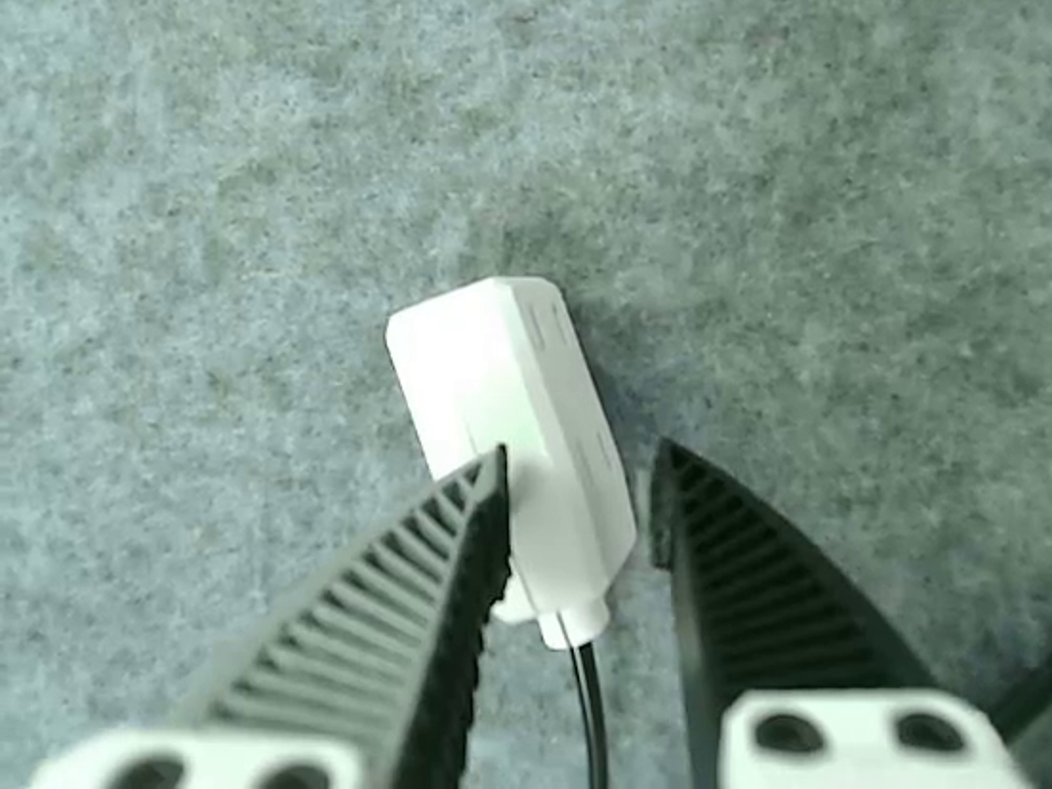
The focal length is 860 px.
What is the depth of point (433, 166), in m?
0.153
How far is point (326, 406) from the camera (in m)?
0.153
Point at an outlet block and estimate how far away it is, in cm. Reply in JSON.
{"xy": [511, 418], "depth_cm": 12.7}
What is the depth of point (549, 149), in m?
0.152
